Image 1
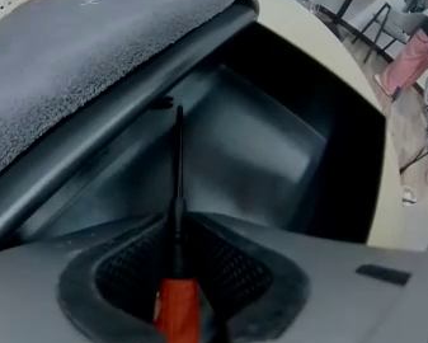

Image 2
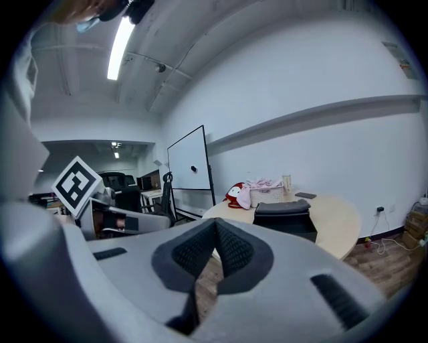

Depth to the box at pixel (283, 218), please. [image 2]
about 36.2 cm
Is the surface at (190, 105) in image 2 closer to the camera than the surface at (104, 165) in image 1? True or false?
false
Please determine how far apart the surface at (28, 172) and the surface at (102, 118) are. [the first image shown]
about 3.3 cm
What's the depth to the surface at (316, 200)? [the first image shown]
about 14.5 cm
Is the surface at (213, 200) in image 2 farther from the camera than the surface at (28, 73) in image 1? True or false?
true
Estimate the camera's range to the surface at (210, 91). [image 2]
about 137.9 cm
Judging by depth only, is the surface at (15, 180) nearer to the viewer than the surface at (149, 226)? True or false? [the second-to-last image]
true
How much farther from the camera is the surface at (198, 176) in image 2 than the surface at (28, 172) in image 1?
139.2 cm
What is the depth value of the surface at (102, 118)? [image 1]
about 6.0 cm
